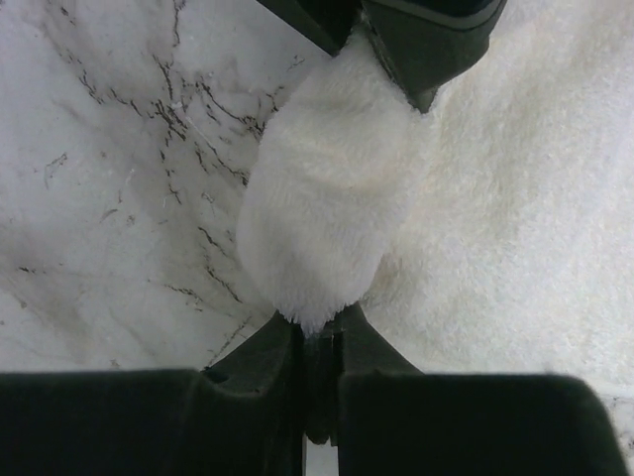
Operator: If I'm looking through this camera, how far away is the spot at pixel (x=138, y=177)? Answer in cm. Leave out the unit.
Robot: 14.8
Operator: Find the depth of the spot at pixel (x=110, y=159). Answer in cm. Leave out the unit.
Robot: 14.7
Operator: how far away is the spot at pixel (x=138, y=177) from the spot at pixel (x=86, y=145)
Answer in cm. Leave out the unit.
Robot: 1.9
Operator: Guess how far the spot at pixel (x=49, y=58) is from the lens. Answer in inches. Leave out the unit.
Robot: 5.6
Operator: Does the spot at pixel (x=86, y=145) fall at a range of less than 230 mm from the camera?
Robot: yes
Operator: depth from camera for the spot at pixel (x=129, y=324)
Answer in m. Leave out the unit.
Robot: 0.152
